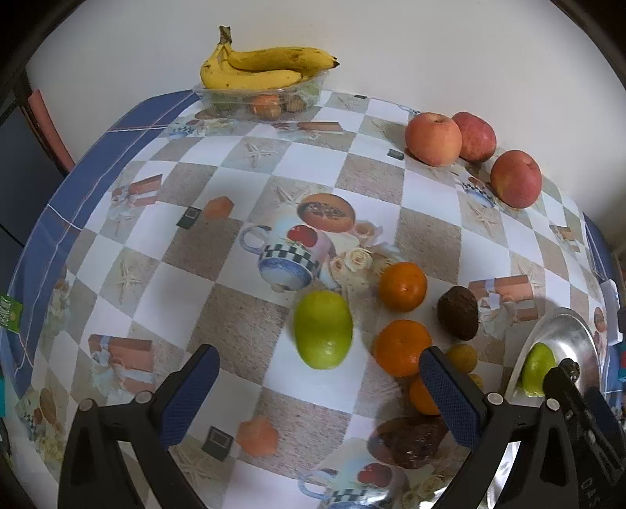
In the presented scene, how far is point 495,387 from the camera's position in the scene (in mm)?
151

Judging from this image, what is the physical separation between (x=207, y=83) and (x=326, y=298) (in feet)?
1.150

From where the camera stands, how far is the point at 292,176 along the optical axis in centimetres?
22.9

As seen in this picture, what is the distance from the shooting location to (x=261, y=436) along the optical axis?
138mm

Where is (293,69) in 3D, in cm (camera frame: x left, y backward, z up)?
(3.2, -23.7, 28.1)

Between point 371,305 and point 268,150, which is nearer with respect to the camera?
point 371,305

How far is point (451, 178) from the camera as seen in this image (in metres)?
0.243

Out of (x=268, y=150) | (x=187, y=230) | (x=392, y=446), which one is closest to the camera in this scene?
(x=392, y=446)

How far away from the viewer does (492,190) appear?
24.5 centimetres

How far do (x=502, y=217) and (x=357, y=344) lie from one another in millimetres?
236

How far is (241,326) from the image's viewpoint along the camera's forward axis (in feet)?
0.563

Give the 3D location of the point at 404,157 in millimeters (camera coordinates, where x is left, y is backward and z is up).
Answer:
(-106, -252, 142)

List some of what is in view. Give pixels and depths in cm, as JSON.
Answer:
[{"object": "green fruit", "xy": [323, 330], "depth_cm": 14.0}, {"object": "dark brown fruit", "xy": [458, 313], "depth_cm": 15.3}]

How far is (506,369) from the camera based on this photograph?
157 millimetres

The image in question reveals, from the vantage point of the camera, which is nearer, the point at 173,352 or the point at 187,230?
the point at 173,352

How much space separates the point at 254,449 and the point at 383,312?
141 millimetres

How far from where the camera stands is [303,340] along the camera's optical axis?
0.143 meters

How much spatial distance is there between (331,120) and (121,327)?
0.354 meters
